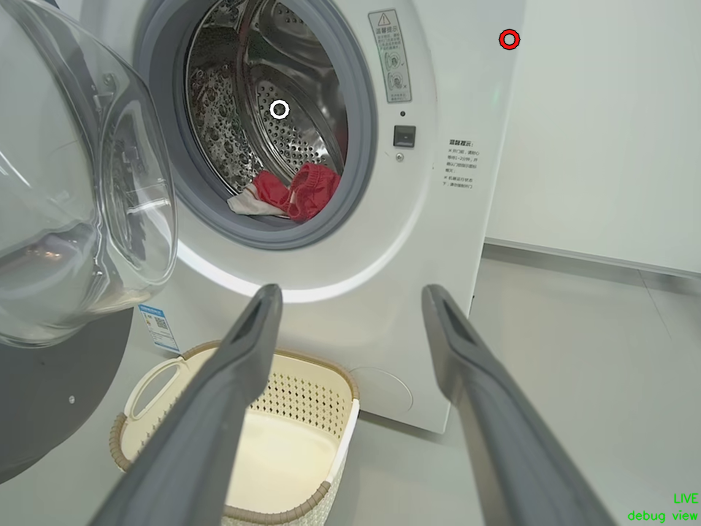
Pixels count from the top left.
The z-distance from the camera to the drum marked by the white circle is 31.6 in.
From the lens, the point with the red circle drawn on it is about 11.8 in away.
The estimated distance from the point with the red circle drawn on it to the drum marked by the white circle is 23.6 in.
